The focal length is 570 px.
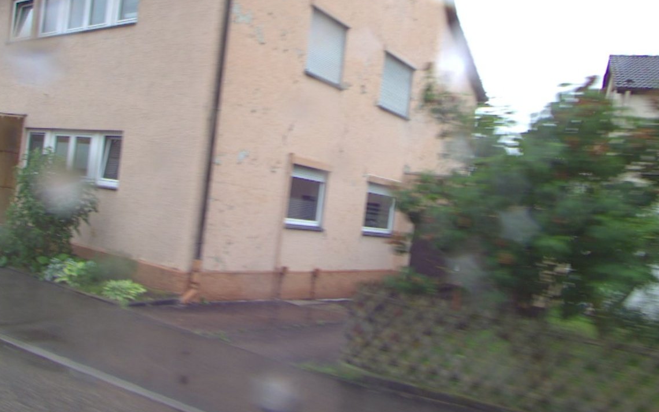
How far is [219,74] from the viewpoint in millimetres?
8562

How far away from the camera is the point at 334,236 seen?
11.8 meters

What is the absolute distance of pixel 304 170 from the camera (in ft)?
35.5

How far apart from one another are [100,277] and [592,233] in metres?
6.37

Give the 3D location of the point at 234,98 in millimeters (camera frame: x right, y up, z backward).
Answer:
(-1514, 1635, -8967)

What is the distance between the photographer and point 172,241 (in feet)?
28.5

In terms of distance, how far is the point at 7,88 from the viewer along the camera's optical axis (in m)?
12.0

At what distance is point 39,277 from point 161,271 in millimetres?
1808

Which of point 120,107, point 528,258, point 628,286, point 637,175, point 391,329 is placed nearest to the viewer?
point 628,286

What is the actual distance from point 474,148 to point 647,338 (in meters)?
2.33

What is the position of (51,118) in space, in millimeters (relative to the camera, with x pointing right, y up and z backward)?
(-5501, 1678, -10918)

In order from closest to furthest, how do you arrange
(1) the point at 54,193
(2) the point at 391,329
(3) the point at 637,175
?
(3) the point at 637,175
(2) the point at 391,329
(1) the point at 54,193

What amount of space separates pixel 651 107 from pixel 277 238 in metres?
6.24

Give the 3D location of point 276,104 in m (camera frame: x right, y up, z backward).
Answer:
(-0.93, 1.69, -9.84)

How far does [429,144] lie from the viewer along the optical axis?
590 inches

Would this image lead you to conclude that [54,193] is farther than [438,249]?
Yes

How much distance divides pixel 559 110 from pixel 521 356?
240cm

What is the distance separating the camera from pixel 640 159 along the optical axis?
5253 mm

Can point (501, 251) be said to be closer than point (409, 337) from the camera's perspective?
Yes

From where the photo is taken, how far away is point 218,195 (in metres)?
8.90

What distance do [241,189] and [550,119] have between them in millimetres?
5117

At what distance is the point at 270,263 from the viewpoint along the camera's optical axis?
10.1m

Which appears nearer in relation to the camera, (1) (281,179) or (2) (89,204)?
(2) (89,204)
